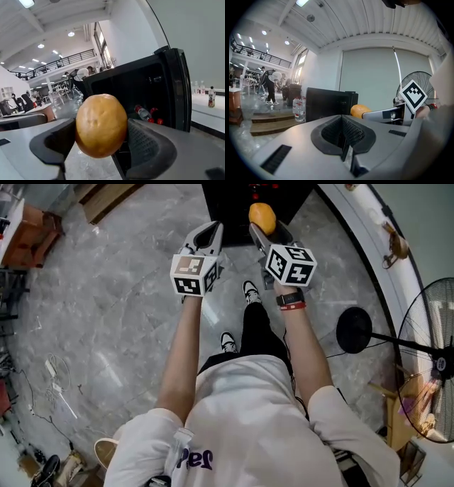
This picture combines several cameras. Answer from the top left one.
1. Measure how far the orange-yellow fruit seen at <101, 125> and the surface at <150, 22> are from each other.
164.8 centimeters
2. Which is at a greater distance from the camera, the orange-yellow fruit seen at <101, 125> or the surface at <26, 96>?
the surface at <26, 96>
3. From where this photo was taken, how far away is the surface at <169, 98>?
32.8 centimeters
